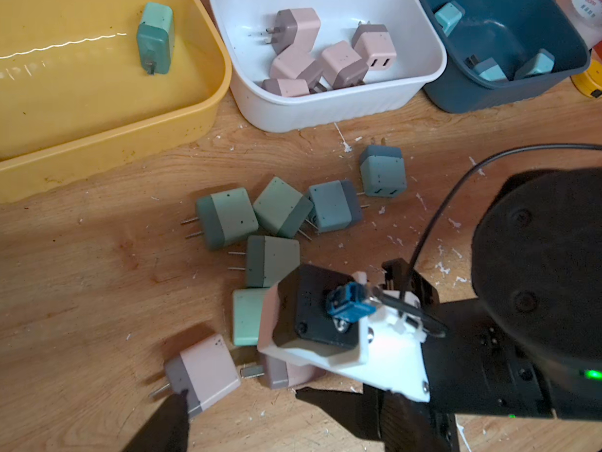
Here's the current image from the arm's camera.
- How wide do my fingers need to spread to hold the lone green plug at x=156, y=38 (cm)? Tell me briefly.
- The lone green plug at x=156, y=38 is roughly 3.3 centimetres across.
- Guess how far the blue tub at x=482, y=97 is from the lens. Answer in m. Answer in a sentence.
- The distance from the camera to the blue tub at x=482, y=97 is 0.380 metres.
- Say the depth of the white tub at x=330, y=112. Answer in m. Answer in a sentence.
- Looking through the camera, the white tub at x=330, y=112 is about 0.338 metres away.
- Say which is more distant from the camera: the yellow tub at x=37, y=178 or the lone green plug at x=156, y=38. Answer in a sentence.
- In this photo, of the yellow tub at x=37, y=178 and the lone green plug at x=156, y=38, the more distant one is the lone green plug.
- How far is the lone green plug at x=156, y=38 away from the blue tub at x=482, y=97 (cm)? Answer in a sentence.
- A string stretched from the lone green plug at x=156, y=38 to the blue tub at x=482, y=97 would measure 35.9 centimetres.
